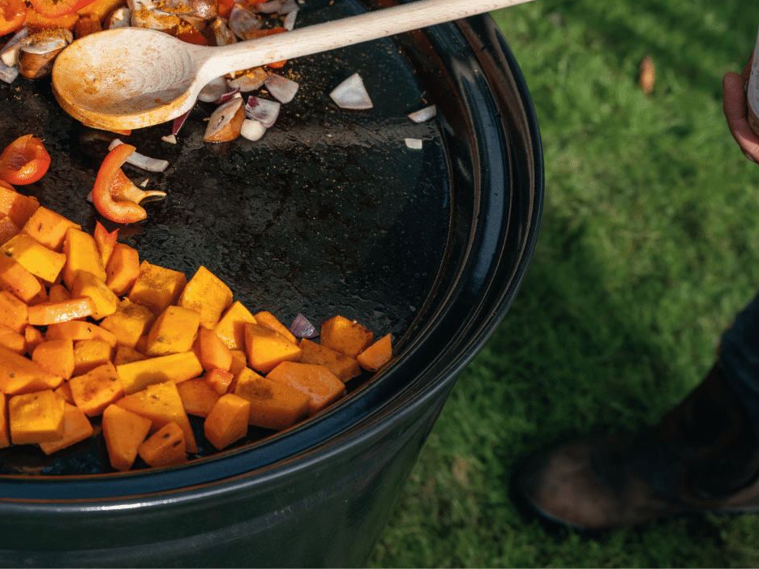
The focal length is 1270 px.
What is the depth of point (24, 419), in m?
0.636
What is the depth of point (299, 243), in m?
0.751
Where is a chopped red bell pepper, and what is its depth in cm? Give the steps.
Location: (119, 189)
Edge pixels: (112, 150), (125, 222)
Apparent size = √((125 - 112)² + (222 - 150)²) = 73 px
Actual size ≈ 4.3 cm
Distance = focal length × actual size / apparent size = 1270 × 4.3 / 73 = 74.8 cm
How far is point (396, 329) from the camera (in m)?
0.726
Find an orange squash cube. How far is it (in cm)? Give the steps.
Location: (160, 408)
Edge pixels: (137, 392), (196, 441)
Apparent size = √((196 - 137)² + (441 - 392)²) = 77 px
Actual size ≈ 4.0 cm
Distance = focal length × actual size / apparent size = 1270 × 4.0 / 77 = 66.0 cm
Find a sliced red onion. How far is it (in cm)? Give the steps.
Location: (143, 160)
Edge pixels: (109, 143), (165, 170)
Apparent size = √((165 - 109)² + (170 - 143)²) = 62 px
Actual size ≈ 3.7 cm
Distance = focal length × actual size / apparent size = 1270 × 3.7 / 62 = 75.8 cm
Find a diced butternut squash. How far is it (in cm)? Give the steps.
Location: (159, 370)
Edge pixels: (121, 378), (199, 363)
Apparent size = √((199 - 121)² + (378 - 363)²) = 79 px
Actual size ≈ 4.2 cm
Distance = focal length × actual size / apparent size = 1270 × 4.2 / 79 = 67.5 cm
